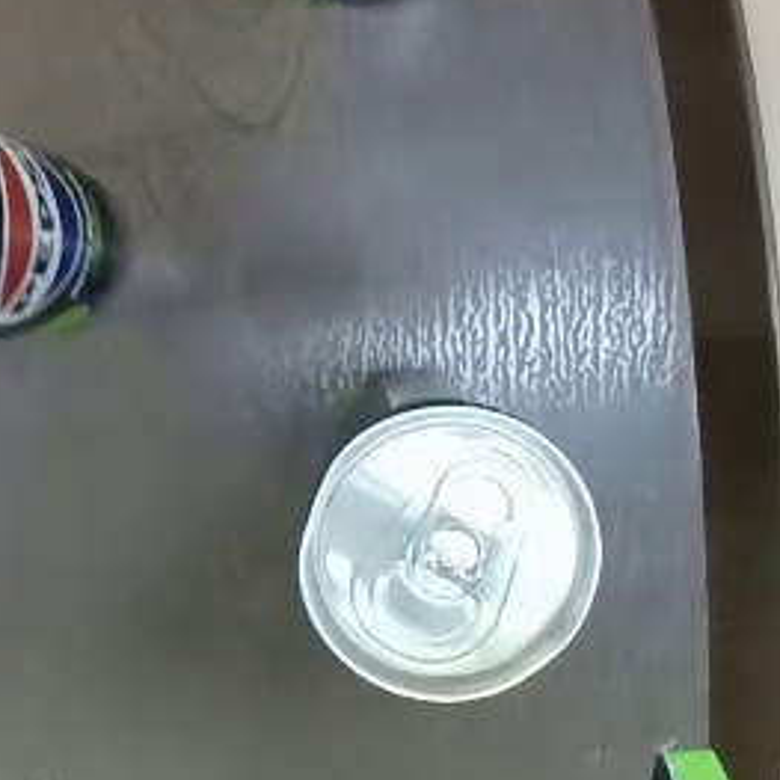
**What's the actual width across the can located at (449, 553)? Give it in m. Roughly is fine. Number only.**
0.05

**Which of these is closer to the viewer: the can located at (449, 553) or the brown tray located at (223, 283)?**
can

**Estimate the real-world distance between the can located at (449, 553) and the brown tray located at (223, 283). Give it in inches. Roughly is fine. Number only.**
6

